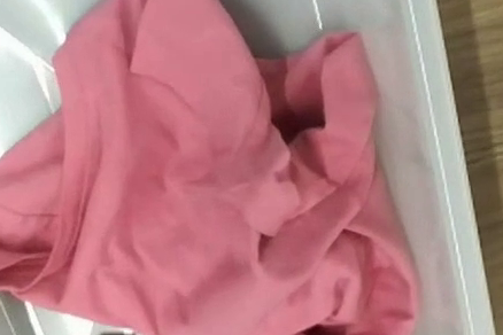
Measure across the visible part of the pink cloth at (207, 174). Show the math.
Real size ~ 18.9 cm
Opposite edges: (56, 114), (408, 254)
Size in the image = sqrt((408 - 56)**2 + (254 - 114)**2) = 379 px
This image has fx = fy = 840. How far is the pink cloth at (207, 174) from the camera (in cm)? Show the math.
Depth = focal length * real size / size in the image = 840 * 18.9 / 379 = 41.9 cm
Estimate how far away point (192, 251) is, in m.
0.42
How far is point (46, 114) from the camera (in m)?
0.45
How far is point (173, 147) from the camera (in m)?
0.42
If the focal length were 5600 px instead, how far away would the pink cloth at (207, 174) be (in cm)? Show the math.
Depth = focal length * real size / size in the image = 5600 * 18.9 / 379 = 279.3 cm
